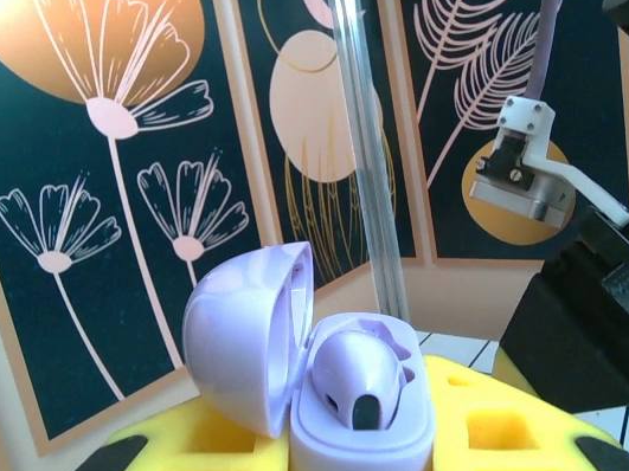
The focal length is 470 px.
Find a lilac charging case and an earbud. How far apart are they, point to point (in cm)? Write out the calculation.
Lilac charging case: pixel (332, 432), depth: about 6.2 cm
Earbud: pixel (358, 376), depth: about 6.6 cm
Offset across the image: about 0.7 cm
Depth offset = 6.6 - 6.2 = 0.4 cm
Straight-line distance = sqrt(offset across the image^2 + depth offset^2) = sqrt(0.7^2 + 0.4^2) = 0.8 cm
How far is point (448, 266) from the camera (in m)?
0.832
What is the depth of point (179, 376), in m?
0.555
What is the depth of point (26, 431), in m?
0.429
